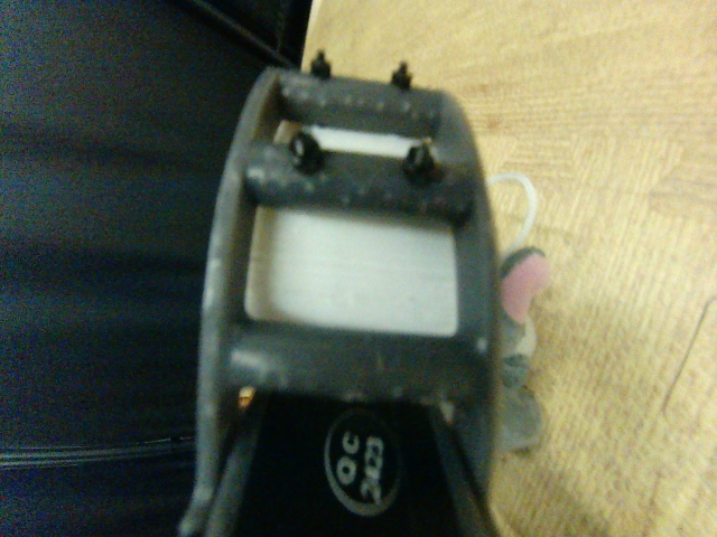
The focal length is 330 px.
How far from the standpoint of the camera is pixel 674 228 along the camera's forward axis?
0.286ft

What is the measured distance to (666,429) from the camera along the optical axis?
79 millimetres

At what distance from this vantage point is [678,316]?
0.271 feet

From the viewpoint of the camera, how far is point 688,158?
8.7 cm
